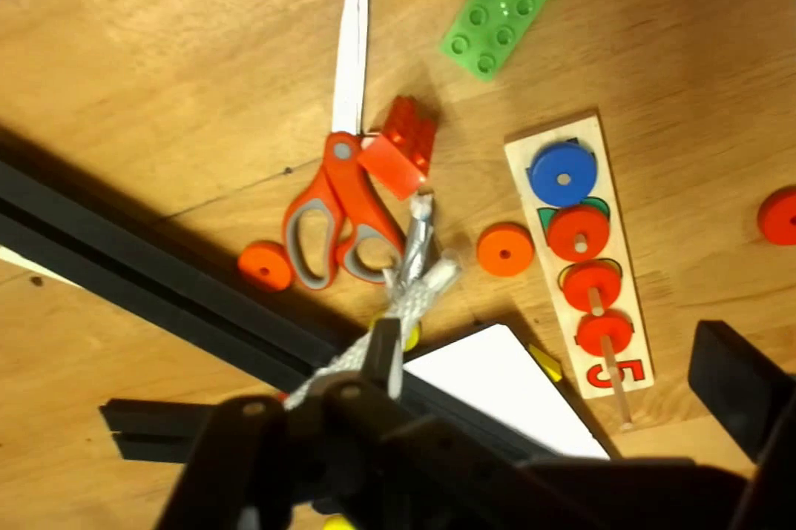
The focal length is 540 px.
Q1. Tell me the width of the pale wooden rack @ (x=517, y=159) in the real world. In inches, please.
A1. 2.2 in.

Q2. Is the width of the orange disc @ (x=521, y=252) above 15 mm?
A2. Yes.

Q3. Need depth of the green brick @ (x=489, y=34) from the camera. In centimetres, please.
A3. 27.1 cm.

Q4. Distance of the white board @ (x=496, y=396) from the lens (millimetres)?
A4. 406 mm.

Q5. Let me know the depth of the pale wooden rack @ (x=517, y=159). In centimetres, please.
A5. 32.1 cm.

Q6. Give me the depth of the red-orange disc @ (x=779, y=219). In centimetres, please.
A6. 33.0 cm.

